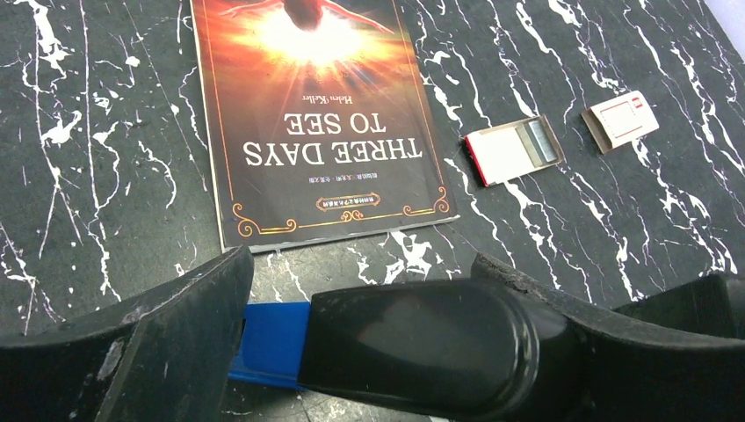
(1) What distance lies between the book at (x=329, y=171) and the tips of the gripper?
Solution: About 8.6 cm.
